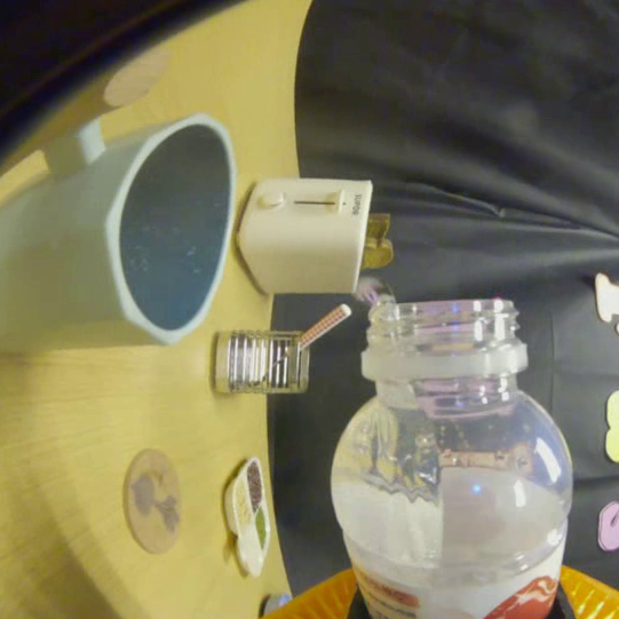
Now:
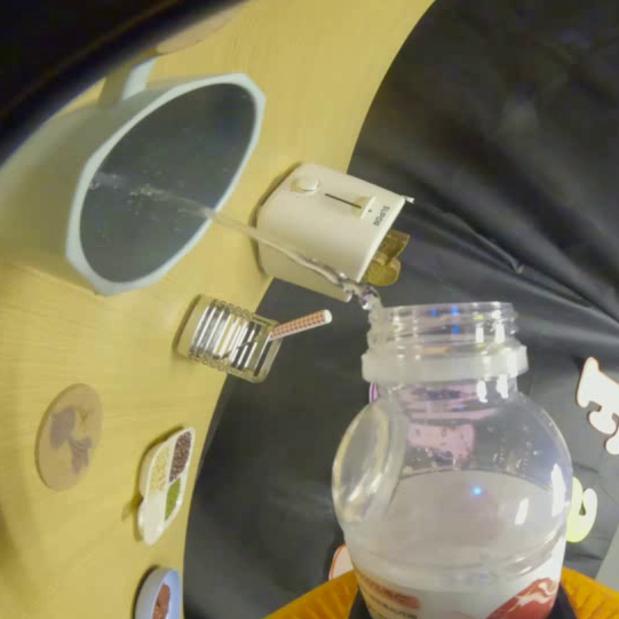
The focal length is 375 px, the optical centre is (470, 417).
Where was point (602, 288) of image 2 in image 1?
[586, 209]
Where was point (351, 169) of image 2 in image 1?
[304, 172]
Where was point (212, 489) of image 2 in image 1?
[292, 507]
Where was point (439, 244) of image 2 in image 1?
[418, 213]
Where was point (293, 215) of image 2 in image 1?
[272, 231]
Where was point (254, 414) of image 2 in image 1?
[306, 424]
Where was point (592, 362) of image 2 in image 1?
[601, 277]
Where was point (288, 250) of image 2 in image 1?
[281, 264]
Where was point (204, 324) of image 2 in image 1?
[232, 357]
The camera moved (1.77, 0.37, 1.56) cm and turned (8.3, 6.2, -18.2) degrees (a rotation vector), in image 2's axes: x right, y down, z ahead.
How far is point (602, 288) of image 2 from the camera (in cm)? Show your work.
Match in image 1: (586, 209)
Lens distortion: too large to triangulate
Estimated depth ≈ 107.5 cm
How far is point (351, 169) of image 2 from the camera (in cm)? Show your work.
Match in image 1: (304, 172)
Lens distortion: too large to triangulate
Estimated depth ≈ 69.0 cm
